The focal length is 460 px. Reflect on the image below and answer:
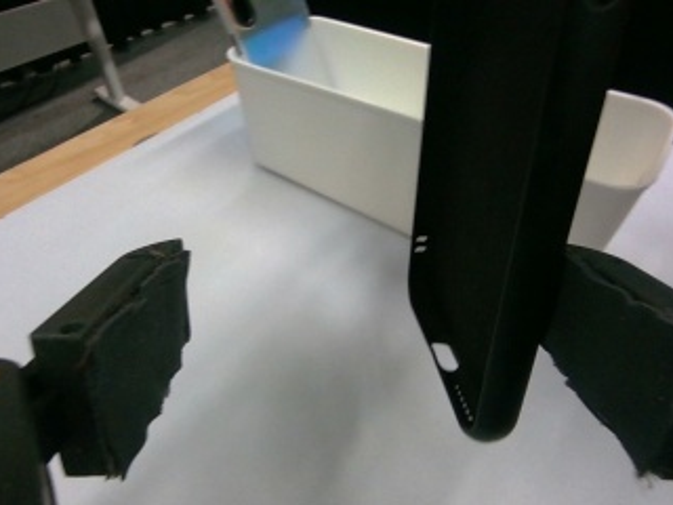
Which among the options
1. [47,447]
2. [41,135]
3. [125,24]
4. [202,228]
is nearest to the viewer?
[47,447]

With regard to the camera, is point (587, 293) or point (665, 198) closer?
point (587, 293)

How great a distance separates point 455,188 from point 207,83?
49.4cm

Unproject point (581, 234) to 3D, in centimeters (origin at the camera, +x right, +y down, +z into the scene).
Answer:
(12.7, -0.9, 24.0)

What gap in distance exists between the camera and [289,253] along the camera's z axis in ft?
1.040

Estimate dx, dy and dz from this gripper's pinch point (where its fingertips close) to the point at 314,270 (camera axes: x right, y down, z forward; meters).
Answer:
(-0.021, 0.004, 0.192)

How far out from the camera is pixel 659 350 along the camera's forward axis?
0.068m

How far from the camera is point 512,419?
0.365 ft

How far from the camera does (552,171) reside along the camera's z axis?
7.2cm

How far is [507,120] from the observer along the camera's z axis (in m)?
0.082

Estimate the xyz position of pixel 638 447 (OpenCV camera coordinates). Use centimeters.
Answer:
(4.7, 3.0, 7.2)

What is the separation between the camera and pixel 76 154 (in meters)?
0.440

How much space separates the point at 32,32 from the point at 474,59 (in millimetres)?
1826

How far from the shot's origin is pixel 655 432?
68 millimetres

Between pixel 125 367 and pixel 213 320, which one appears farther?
pixel 213 320

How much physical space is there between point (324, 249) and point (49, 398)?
0.258 metres

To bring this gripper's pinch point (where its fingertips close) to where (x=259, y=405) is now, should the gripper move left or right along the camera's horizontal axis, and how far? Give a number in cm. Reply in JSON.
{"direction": "left", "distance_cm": 4.7}

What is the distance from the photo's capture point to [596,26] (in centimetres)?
7.3

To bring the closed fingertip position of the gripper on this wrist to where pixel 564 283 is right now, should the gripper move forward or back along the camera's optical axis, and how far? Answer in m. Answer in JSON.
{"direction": "back", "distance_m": 0.028}

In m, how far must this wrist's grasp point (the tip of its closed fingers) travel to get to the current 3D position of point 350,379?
0.150

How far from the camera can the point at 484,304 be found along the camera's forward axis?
0.110 metres

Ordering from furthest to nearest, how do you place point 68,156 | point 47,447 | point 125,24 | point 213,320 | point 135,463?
point 125,24, point 68,156, point 213,320, point 135,463, point 47,447

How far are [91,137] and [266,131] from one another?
23.1cm

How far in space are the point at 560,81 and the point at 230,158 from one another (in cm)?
35.6

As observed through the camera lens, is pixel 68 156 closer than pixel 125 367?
No

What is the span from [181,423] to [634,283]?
0.219 meters

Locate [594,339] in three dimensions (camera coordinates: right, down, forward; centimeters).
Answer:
(4.5, 1.5, 8.0)
